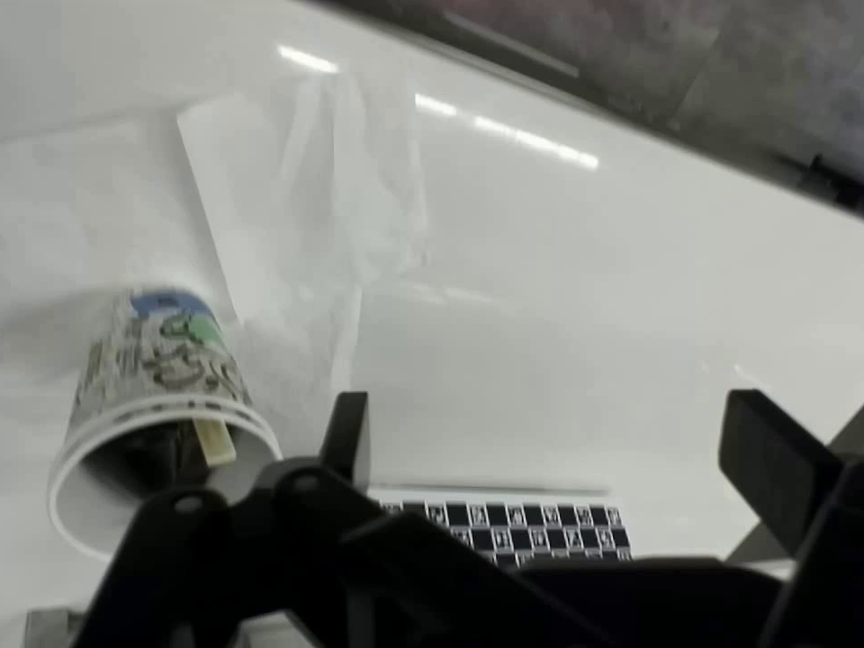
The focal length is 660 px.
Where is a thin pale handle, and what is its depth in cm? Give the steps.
Position in the image: (214, 441)
Opposite edges: (207, 418), (223, 465)
Apparent span = √((223 - 207)² + (465 - 418)²) = 50 px
Physical span ≈ 1.9 cm
Depth = focal length · physical span / apparent span = 660 · 1.9 / 50 = 25.1 cm
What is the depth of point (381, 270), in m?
0.39
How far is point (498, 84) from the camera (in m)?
0.35
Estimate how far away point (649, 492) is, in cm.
68.9
